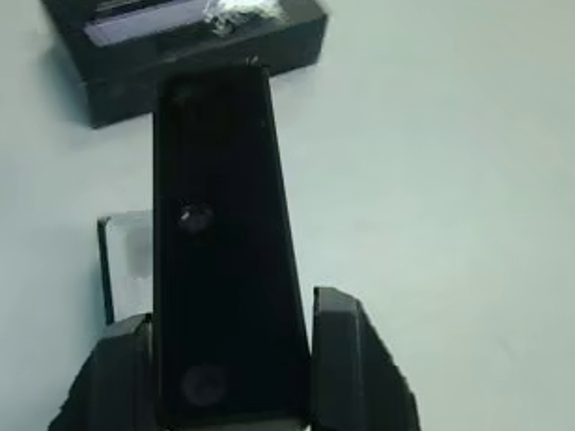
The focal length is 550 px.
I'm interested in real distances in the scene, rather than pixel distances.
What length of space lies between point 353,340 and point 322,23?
0.199 m

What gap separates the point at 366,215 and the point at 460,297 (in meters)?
0.051

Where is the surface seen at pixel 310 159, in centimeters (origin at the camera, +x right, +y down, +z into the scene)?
(1.0, -2.3, 25.3)

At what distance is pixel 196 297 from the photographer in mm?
109

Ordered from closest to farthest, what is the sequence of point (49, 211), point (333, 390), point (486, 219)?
1. point (333, 390)
2. point (49, 211)
3. point (486, 219)

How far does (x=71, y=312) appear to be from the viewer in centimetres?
19.6

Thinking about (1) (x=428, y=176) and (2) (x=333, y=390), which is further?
(1) (x=428, y=176)

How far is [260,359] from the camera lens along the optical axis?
101mm

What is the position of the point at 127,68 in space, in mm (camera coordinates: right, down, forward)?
(-64, -58, 233)

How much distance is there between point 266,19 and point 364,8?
0.247 ft

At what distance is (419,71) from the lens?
0.292 metres

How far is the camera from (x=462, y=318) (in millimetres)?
220

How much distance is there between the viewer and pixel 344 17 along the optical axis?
30.6 cm

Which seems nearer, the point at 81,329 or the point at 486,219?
the point at 81,329

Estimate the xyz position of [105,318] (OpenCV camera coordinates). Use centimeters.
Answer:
(-6.7, 3.7, 19.7)

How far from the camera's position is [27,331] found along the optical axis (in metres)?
0.189

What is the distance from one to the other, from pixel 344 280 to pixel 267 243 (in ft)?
0.363

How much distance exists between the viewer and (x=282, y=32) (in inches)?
10.16

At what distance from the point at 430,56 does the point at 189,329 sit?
0.234 meters

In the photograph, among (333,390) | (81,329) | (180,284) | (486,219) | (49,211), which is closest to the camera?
(333,390)

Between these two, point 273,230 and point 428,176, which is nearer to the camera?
point 273,230

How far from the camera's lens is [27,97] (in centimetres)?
24.8

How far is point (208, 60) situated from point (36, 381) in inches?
5.81
